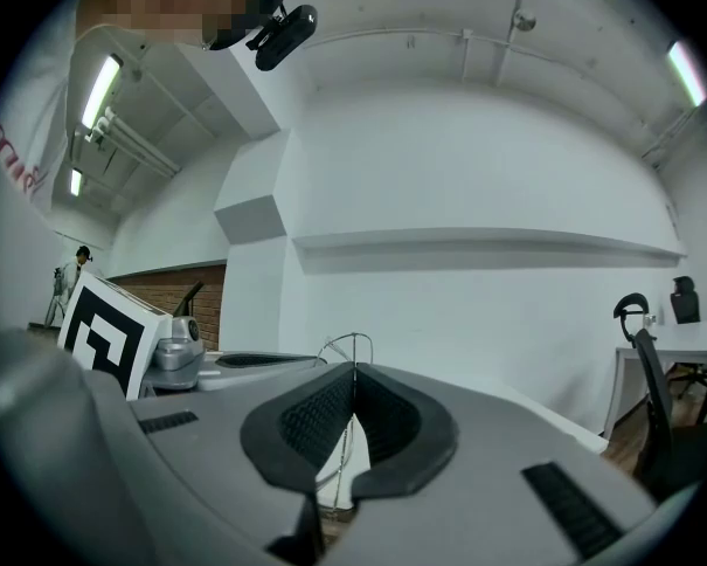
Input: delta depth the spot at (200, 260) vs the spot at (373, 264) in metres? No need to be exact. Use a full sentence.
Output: In this image, the spot at (200, 260) is behind the spot at (373, 264) by roughly 0.15 m.
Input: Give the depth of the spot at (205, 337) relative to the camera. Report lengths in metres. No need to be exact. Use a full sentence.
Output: Relative to the camera, the spot at (205, 337) sits at a depth of 1.04 m.
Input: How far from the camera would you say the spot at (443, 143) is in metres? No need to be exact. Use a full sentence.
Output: Along the camera's viewing axis, the spot at (443, 143) is 0.75 m out.
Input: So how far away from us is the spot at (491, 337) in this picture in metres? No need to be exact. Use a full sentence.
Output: The distance from the camera to the spot at (491, 337) comes out to 0.69 m.
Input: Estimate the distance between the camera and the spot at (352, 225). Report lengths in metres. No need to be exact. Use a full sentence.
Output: The estimated depth of the spot at (352, 225) from the camera is 0.76 m.
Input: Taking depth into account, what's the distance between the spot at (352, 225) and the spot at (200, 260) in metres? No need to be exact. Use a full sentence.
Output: The spot at (352, 225) and the spot at (200, 260) sit about 1.11 m from each other.
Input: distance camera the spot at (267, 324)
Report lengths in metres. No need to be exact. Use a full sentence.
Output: The range from the camera to the spot at (267, 324) is 0.74 m.
